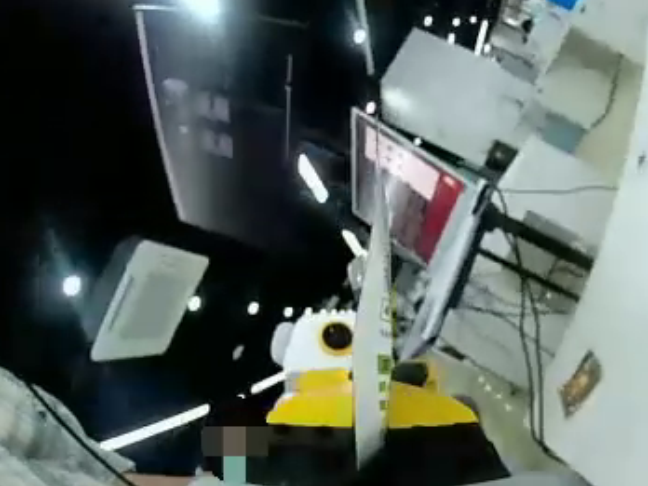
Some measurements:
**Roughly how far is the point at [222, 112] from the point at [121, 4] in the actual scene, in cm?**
186.4 centimeters

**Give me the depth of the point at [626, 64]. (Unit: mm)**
2576 millimeters

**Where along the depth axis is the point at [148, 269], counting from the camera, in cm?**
241.6 centimeters

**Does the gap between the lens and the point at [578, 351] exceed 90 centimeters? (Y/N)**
N

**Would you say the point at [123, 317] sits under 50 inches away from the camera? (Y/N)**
N

